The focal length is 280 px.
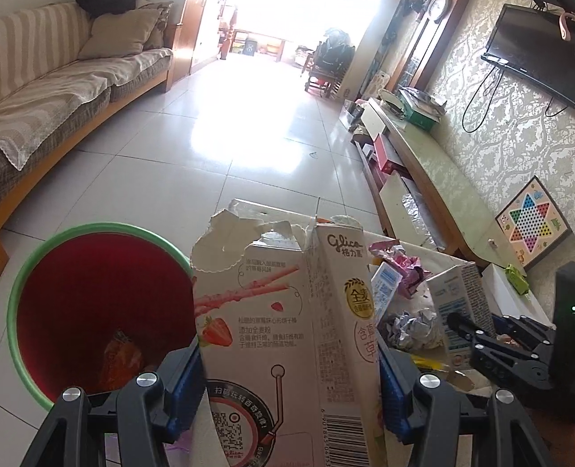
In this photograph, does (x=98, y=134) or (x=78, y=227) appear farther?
(x=98, y=134)

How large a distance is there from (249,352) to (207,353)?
0.01 metres

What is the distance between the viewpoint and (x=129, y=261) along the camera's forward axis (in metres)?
0.32

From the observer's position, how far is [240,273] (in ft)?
0.34

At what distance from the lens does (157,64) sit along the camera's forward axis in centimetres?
141.3

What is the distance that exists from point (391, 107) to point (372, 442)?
1944 millimetres

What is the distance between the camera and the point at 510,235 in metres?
0.88

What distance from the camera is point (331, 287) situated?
0.09 m

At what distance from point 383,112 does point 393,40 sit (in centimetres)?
167.9

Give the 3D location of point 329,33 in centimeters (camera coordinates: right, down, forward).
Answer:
(48.6, -238.9, 259.1)

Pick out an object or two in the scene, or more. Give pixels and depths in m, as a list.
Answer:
- torn pink-and-white Pocky box (280, 333): 0.094 m

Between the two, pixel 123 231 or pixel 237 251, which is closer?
pixel 237 251

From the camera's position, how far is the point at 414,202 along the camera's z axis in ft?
3.43

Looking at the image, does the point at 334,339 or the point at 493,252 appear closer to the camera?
the point at 334,339

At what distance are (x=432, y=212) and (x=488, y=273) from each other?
0.35m

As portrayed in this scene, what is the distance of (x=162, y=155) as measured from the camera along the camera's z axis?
1.23 metres

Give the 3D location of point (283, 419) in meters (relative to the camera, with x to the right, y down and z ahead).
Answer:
(-0.001, 0.063, 0.079)

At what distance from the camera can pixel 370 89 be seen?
268.1cm
